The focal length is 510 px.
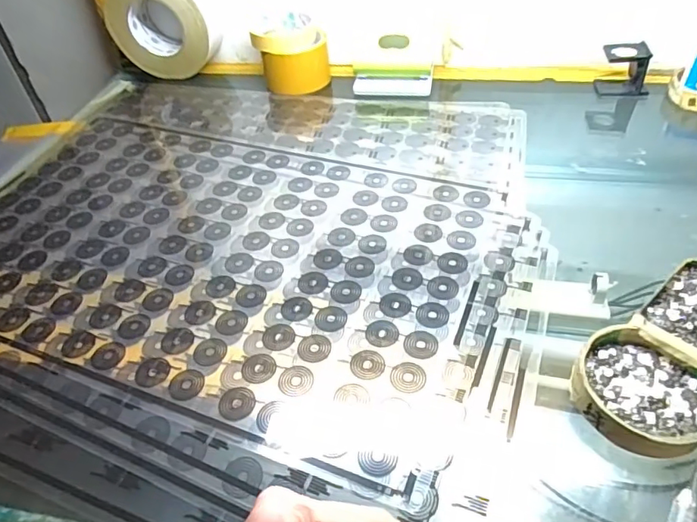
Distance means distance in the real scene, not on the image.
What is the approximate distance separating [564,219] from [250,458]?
57.8 centimetres

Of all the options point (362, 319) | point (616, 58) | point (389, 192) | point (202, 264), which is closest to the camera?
point (362, 319)

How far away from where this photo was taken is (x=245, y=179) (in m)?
0.540

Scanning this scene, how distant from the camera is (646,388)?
326 millimetres

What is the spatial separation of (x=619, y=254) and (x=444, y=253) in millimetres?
360

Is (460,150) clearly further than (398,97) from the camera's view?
No

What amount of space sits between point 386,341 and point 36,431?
0.246 m

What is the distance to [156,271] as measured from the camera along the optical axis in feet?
1.478

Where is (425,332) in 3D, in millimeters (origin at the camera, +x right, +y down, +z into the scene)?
(57, 53, 382)

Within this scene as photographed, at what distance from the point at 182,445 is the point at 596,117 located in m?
0.632

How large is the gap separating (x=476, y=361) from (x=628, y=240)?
17.68 inches

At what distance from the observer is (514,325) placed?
382 mm

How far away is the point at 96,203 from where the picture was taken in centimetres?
53.0

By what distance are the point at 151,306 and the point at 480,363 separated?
0.868 feet

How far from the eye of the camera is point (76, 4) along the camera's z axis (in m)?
0.825

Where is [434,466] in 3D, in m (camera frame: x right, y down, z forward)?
(0.052, 0.124, 0.309)

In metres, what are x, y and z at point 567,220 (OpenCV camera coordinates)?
(0.310, -0.058, 0.728)

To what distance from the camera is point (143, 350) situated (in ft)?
1.274

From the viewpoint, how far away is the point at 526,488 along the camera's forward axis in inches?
11.94

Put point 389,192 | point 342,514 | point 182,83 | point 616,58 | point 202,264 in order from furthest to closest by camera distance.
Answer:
point 182,83, point 616,58, point 389,192, point 202,264, point 342,514

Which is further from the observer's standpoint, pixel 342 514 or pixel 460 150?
pixel 460 150

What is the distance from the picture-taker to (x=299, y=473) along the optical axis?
314mm

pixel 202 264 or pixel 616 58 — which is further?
pixel 616 58
